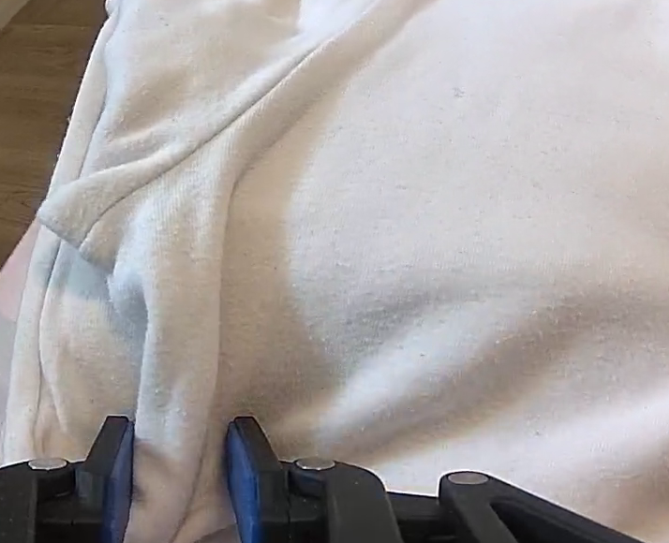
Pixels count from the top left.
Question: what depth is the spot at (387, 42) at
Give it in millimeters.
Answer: Around 188 millimeters.

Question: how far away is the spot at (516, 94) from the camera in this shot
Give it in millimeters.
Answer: About 174 millimeters.

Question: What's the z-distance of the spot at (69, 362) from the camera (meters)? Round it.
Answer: 0.13 meters, roughly.

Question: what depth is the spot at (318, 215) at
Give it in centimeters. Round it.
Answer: Depth: 15 centimeters.

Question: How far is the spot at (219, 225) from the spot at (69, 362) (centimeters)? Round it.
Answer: ~4 centimeters

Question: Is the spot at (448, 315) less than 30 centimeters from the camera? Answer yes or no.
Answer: Yes

